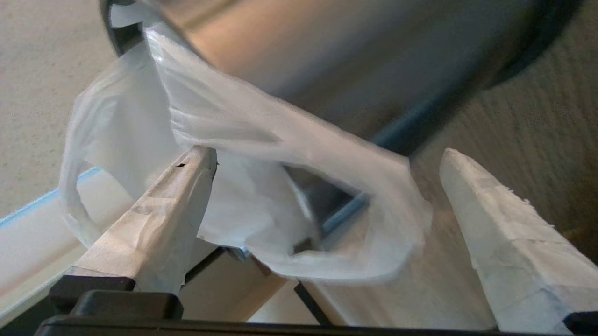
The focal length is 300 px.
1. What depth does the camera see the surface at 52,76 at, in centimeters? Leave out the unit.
38.2
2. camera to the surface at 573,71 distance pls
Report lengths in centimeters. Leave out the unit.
29.0
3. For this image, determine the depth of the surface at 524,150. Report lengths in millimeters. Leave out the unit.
372
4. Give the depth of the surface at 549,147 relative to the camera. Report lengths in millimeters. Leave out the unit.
349
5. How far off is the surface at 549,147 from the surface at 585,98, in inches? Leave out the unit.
2.7
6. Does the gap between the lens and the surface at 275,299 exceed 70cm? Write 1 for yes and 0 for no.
1
